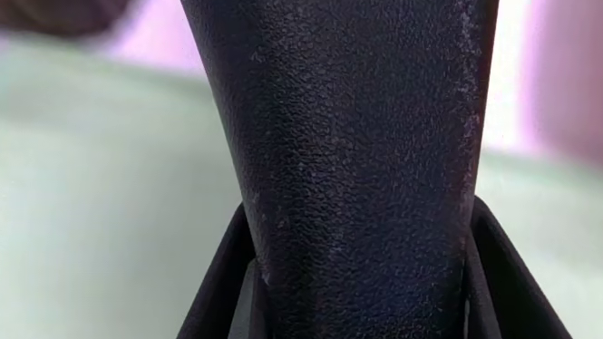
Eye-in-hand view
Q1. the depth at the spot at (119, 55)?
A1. 30.4 centimeters

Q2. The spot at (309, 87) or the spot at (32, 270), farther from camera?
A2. the spot at (32, 270)

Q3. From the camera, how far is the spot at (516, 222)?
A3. 25.6 centimeters

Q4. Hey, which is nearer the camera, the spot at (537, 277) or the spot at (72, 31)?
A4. the spot at (537, 277)

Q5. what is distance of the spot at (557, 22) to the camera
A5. 29.9 centimeters

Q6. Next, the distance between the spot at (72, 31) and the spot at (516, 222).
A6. 22.5 centimeters

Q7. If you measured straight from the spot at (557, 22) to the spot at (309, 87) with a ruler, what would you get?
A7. 26.4 centimeters

